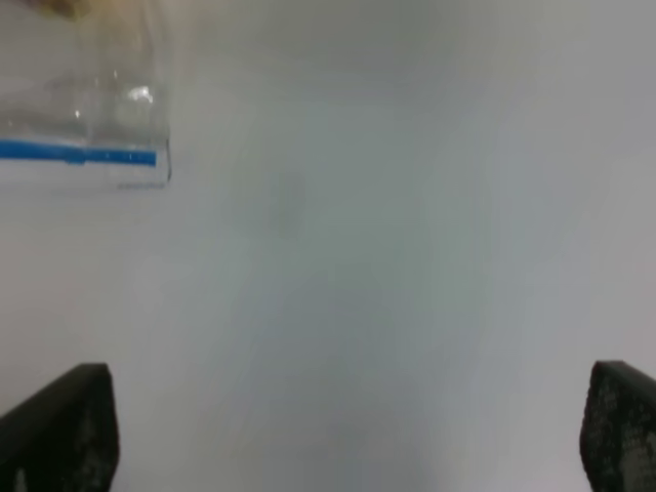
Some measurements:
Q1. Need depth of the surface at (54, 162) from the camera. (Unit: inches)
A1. The depth is 17 inches.

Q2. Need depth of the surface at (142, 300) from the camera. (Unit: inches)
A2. The depth is 16 inches.

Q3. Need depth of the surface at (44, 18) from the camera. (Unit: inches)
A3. The depth is 18 inches.

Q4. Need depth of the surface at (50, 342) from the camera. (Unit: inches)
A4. The depth is 16 inches.

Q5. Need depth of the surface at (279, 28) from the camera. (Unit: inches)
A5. The depth is 17 inches.

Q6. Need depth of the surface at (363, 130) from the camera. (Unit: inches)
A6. The depth is 16 inches.

